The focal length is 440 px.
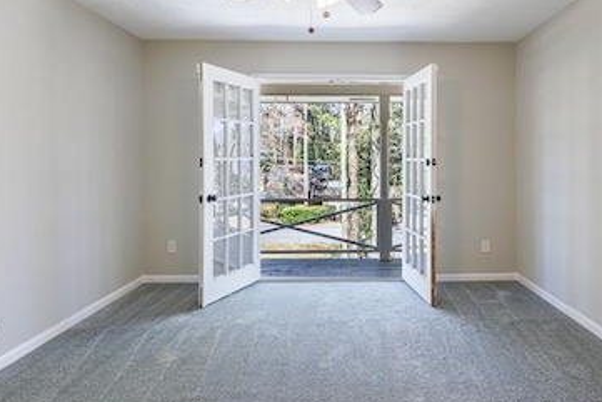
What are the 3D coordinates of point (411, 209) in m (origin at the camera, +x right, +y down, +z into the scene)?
(1.03, 0.07, 3.98)

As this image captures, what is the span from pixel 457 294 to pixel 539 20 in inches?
91.4

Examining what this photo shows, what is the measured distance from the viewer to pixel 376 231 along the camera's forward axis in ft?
17.3

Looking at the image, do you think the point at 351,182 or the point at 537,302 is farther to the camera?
the point at 351,182

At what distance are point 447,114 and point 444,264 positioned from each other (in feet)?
4.63

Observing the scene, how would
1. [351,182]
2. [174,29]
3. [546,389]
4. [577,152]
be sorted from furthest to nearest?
[351,182]
[174,29]
[577,152]
[546,389]

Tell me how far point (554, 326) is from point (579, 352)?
1.33ft

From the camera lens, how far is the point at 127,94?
152 inches

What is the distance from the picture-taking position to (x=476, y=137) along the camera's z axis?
396 cm

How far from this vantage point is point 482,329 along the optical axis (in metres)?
2.92

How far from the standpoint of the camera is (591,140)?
8.94ft

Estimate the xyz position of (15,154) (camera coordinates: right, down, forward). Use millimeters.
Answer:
(-1608, -281, 2651)

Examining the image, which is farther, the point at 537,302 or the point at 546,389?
the point at 537,302

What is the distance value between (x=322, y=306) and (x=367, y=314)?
38 centimetres

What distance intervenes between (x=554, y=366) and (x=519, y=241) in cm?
178

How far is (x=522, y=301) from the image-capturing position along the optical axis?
3.44 m

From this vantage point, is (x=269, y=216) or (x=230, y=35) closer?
(x=230, y=35)

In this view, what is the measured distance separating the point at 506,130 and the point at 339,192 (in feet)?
8.75

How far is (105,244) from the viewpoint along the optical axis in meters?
3.63

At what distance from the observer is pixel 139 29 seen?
374 centimetres

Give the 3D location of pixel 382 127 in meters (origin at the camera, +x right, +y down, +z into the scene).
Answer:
(0.99, -0.88, 5.07)

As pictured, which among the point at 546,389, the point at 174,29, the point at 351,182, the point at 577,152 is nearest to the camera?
the point at 546,389

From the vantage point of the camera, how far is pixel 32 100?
2756mm
